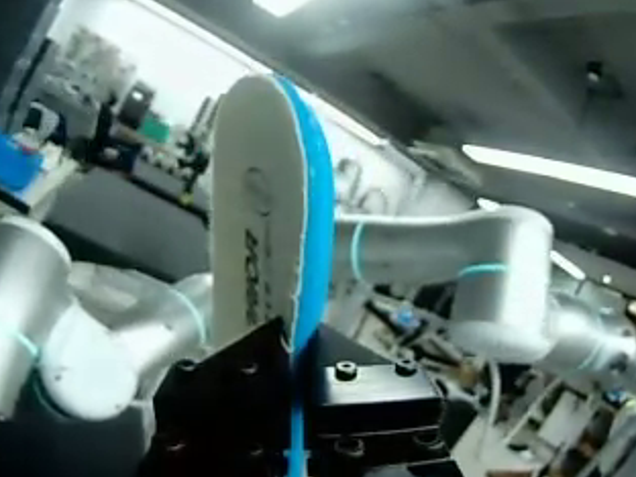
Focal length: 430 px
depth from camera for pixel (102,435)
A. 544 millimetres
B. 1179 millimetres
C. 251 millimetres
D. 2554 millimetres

A

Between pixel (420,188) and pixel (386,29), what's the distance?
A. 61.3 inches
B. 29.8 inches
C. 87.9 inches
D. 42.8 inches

C

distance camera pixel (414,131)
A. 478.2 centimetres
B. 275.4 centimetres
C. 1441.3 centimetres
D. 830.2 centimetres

A

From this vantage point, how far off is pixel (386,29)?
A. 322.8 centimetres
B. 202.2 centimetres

A

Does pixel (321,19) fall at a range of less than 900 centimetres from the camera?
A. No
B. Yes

B

